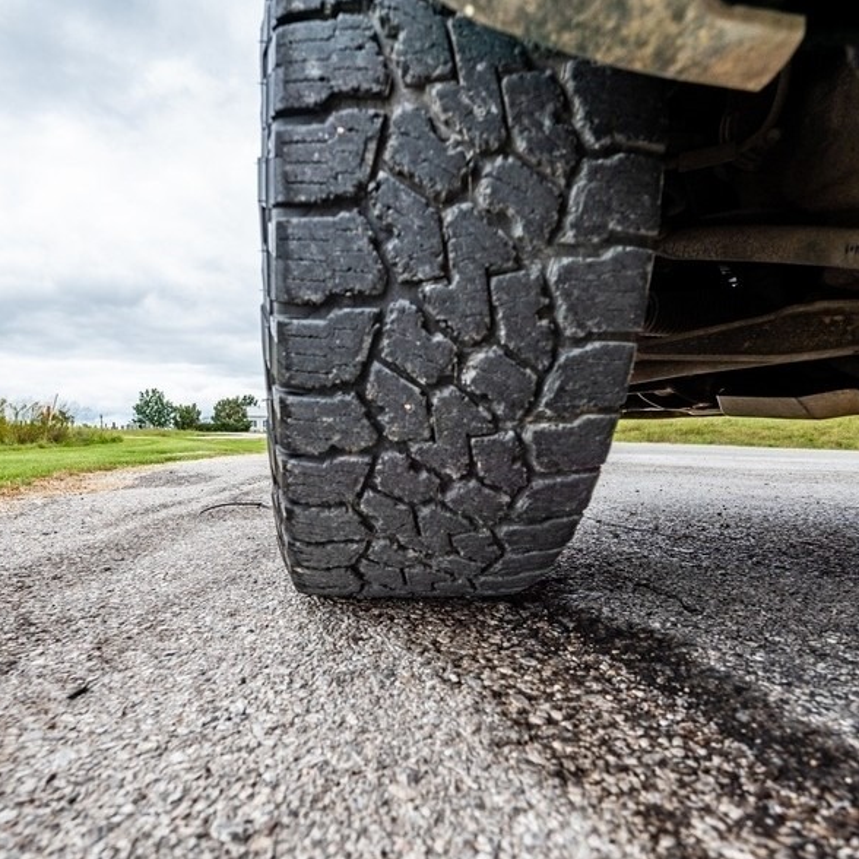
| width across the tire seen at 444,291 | 27 cm |
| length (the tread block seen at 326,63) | 8 cm |
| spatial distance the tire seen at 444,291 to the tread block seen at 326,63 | 17 cm |
